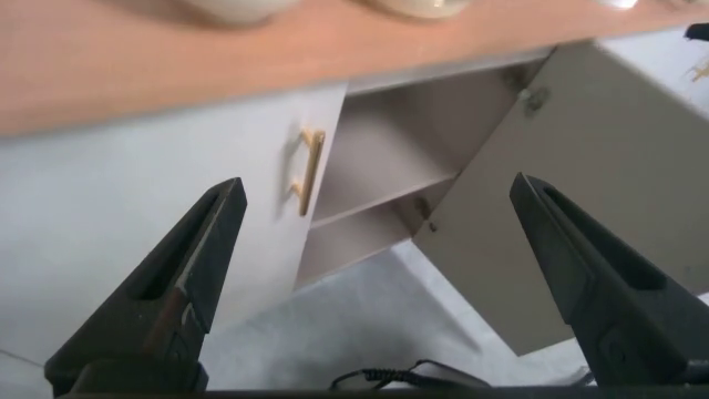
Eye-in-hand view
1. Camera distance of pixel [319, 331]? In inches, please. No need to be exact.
around 37 inches
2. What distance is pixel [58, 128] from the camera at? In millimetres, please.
around 217 millimetres
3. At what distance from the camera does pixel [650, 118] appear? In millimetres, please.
around 472 millimetres
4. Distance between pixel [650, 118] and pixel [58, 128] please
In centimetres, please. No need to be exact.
around 63 centimetres
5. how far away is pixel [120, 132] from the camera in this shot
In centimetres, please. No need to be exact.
around 24 centimetres
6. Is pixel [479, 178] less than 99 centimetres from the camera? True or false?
true
